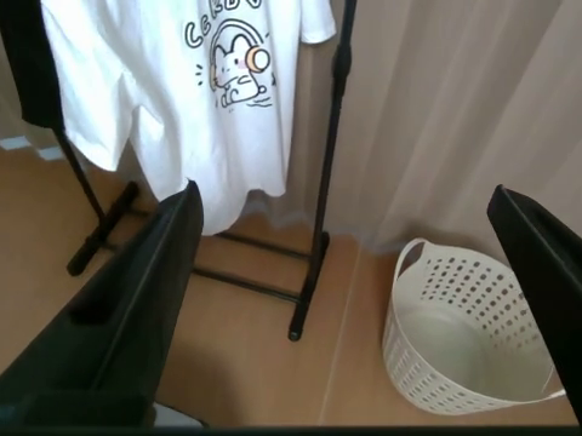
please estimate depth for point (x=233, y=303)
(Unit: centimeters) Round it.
Approximately 120 cm.
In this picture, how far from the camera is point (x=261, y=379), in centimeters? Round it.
The depth is 107 cm.
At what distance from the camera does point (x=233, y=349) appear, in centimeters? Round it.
It's 112 cm away.
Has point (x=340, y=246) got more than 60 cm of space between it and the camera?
Yes
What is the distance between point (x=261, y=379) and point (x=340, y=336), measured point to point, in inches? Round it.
I'd say 10 in.
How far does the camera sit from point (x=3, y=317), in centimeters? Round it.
It's 117 cm away.
